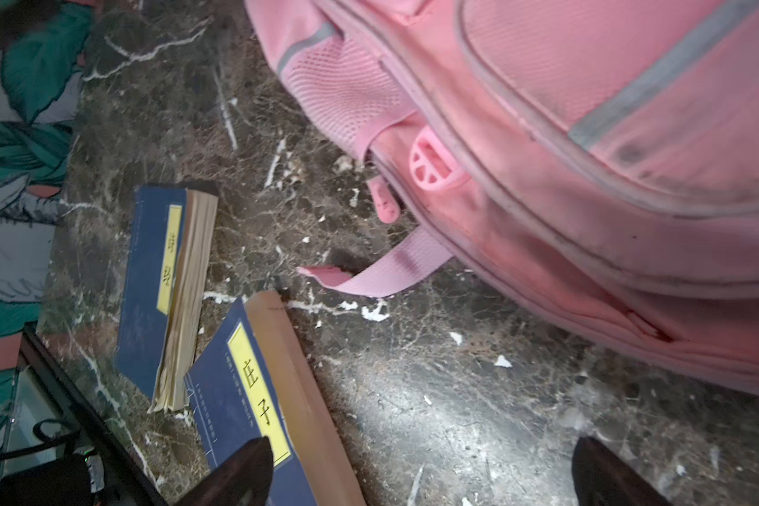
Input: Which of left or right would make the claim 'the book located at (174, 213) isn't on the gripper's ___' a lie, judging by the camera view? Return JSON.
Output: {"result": "left"}
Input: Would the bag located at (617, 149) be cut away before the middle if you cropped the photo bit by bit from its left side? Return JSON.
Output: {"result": "no"}
